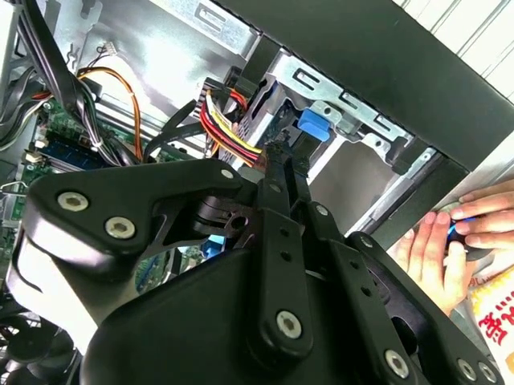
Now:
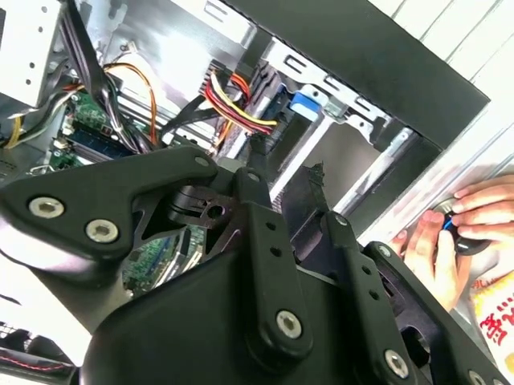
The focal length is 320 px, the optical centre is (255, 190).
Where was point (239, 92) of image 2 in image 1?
[234, 103]
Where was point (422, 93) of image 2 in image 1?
[451, 110]
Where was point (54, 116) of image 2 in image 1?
[24, 127]
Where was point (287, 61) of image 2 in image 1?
[297, 75]
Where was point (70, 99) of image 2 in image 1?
[42, 107]
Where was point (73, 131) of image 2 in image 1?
[47, 143]
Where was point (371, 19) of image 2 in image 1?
[398, 26]
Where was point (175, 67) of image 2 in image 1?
[160, 70]
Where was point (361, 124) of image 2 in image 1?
[378, 143]
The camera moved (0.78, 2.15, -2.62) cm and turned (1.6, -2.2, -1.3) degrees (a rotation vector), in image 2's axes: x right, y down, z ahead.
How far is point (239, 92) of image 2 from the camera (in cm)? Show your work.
Match in image 1: (234, 103)
Lens distortion: small
With the camera's turn undone = (234, 103) rotated by (-1.6, 2.2, 1.3) degrees = (248, 112)
Parallax in y = 112 - 92 = 20 px
Pixels from centre = 112 - 190 = -78 px
Depth = (focal length × move down - pixels from centre × move ahead) / parallax = (320 × 2.15 - (-78) × (-2.62)) / 20 = (688 - 204.36) / 20 = 483.64 / 20 = 24.2 cm
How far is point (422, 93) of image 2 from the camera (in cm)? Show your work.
Match in image 1: (451, 110)
Lens distortion: small
With the camera's turn undone = (451, 110) rotated by (-1.6, 2.2, 1.3) degrees = (469, 122)
Parallax in x = 469 - 422 = 47 px
Pixels from centre = 469 - 255 = 214 px
Depth = (focal length × move right - pixels from centre × move ahead) / parallax = (320 × 0.78 - 214 × (-2.62)) / 47 = (249.6 - (-560.68)) / 47 = 810.28 / 47 = 17.2 cm
